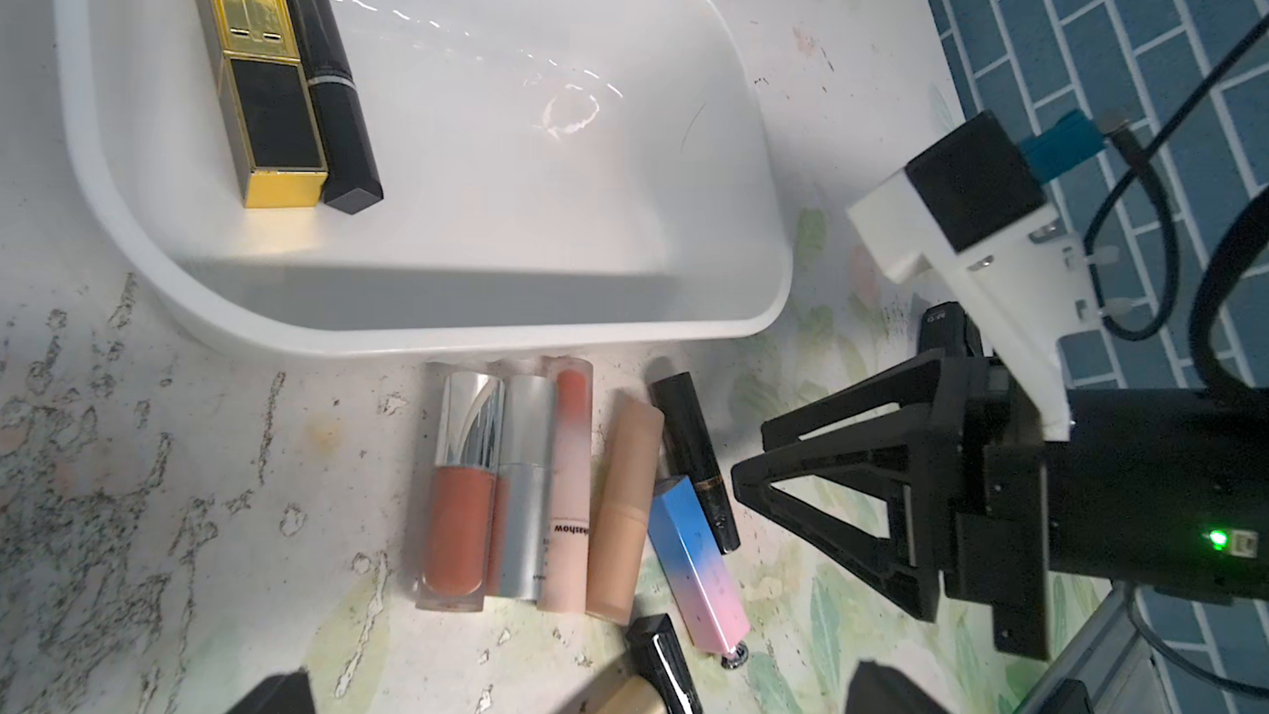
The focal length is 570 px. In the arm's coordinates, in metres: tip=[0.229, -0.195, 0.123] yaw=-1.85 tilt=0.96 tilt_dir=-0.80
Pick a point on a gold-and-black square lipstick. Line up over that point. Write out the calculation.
Gold-and-black square lipstick: at (261, 72)
Where the gripper would land: (368, 620)
Gap right in the picture ≈ -0.058 m
Gap up in the picture ≈ 0.152 m
Picture right, in the arm's axes = (cos(yaw), sin(yaw)) = (cos(-1.85), sin(-1.85)) = (-0.276, -0.961)
Picture up, in the arm's axes = (-sin(yaw), cos(yaw)) = (0.961, -0.276)
Move = gap right × picture right + gap up × picture up = -0.058 × (-0.276, -0.961) + 0.152 × (0.961, -0.276) = (0.162, 0.014) m
Target = tip + move = (0.229, -0.195) + (0.162, 0.014) = (0.391, -0.181) m
Distance to move = √(0.162² + 0.014²) = 0.163 m
Lined up to begin with (within 0.02 m)? 0.163 ≥ 0.02, so no
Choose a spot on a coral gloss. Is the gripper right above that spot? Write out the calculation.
Coral gloss: at (458, 516)
Where the gripper would land: (368, 620)
Gap right in the picture ≈ 0.020 m
Gap up in the picture ≈ 0.030 m
Picture right, in the arm's axes = (cos(yaw), sin(yaw)) = (cos(-1.85), sin(-1.85)) = (-0.276, -0.961)
Picture up, in the arm's axes = (-sin(yaw), cos(yaw)) = (0.961, -0.276)
Move = gap right × picture right + gap up × picture up = 0.020 × (-0.276, -0.961) + 0.030 × (0.961, -0.276) = (0.023, -0.028) m
Target = tip + move = (0.229, -0.195) + (0.023, -0.028) = (0.252, -0.223) m
Distance to move = √(0.023² + (-0.028)²) = 0.036 m
Lined up (within 0.02 m)? 0.036 ≥ 0.02, so no
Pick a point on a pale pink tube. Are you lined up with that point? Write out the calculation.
Pale pink tube: at (569, 482)
Where the gripper would land: (368, 620)
Gap right in the picture ≈ 0.065 m
Gap up in the picture ≈ 0.043 m
Picture right, in the arm's axes = (cos(yaw), sin(yaw)) = (cos(-1.85), sin(-1.85)) = (-0.276, -0.961)
Picture up, in the arm's axes = (-sin(yaw), cos(yaw)) = (0.961, -0.276)
Move = gap right × picture right + gap up × picture up = 0.065 × (-0.276, -0.961) + 0.043 × (0.961, -0.276) = (0.023, -0.074) m
Target = tip + move = (0.229, -0.195) + (0.023, -0.074) = (0.252, -0.269) m
Distance to move = √(0.023² + (-0.074)²) = 0.077 m
Lined up (within 0.02 m)? 0.077 ≥ 0.02, so no
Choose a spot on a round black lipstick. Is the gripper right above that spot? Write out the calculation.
Round black lipstick: at (330, 89)
Where the gripper would land: (368, 620)
Gap right in the picture ≈ -0.039 m
Gap up in the picture ≈ 0.156 m
Picture right, in the arm's axes = (cos(yaw), sin(yaw)) = (cos(-1.85), sin(-1.85)) = (-0.276, -0.961)
Picture up, in the arm's axes = (-sin(yaw), cos(yaw)) = (0.961, -0.276)
Move = gap right × picture right + gap up × picture up = -0.039 × (-0.276, -0.961) + 0.156 × (0.961, -0.276) = (0.161, -0.006) m
Target = tip + move = (0.229, -0.195) + (0.161, -0.006) = (0.390, -0.201) m
Distance to move = √(0.161² + (-0.006)²) = 0.161 m
Lined up (within 0.02 m)? 0.161 ≥ 0.02, so no
